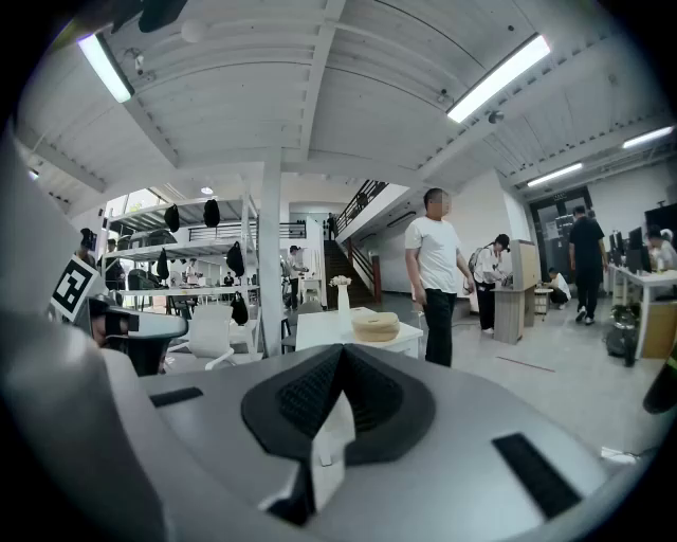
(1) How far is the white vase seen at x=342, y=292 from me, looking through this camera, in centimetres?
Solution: about 126.5 centimetres
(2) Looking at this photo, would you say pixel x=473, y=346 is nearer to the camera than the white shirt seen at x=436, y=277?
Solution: no
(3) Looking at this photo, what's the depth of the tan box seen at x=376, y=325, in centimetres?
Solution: about 65.0 centimetres
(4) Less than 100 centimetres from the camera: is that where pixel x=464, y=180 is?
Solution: no
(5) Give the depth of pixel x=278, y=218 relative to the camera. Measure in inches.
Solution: about 69.9 inches
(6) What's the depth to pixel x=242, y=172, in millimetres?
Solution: about 1855 millimetres
